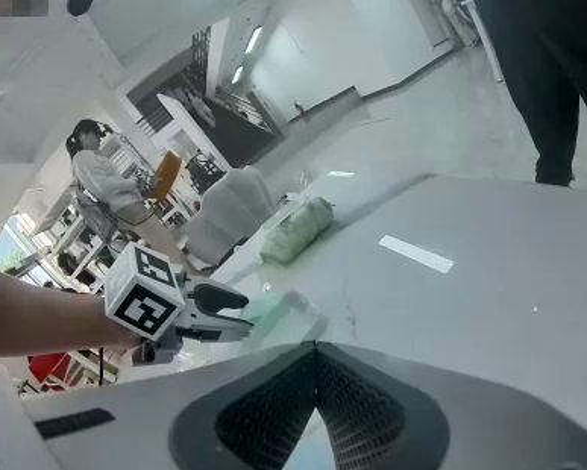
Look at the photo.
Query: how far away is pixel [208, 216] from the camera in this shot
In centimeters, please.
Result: 151 centimeters
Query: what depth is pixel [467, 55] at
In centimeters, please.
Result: 242 centimeters
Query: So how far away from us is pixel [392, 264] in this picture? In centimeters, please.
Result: 28 centimeters
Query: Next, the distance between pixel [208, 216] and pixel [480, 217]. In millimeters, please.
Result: 1509 millimeters
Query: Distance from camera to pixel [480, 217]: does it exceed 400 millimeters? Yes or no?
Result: no
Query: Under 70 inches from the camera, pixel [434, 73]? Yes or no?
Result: no
